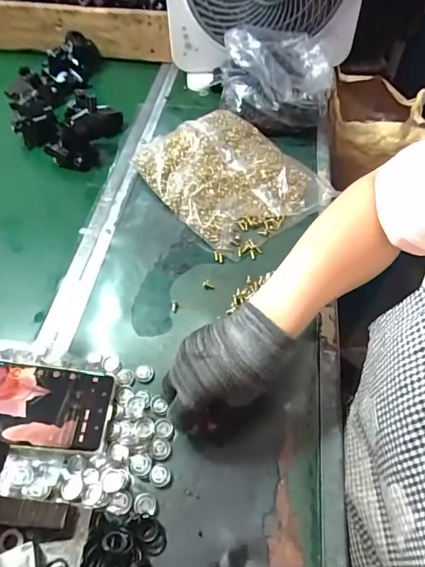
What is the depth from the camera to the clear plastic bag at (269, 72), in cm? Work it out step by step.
Edges: (220, 79), (333, 79)
True span parallel to the image plane ~ 17.5 cm
Apparent span = 333 - 220 = 113 px
Focal length ~ 410 px
Distance from the camera = focal length * true span / apparent span = 410 * 17.5 / 113 = 63.5 cm
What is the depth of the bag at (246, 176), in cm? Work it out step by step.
Edges: (134, 158), (335, 195)
True span parallel to the image plane ~ 28.9 cm
Apparent span = sqrt((335 - 134)**2 + (195 - 158)**2) = 204 px
Distance from the camera = focal length * true span / apparent span = 410 * 28.9 / 204 = 58.1 cm
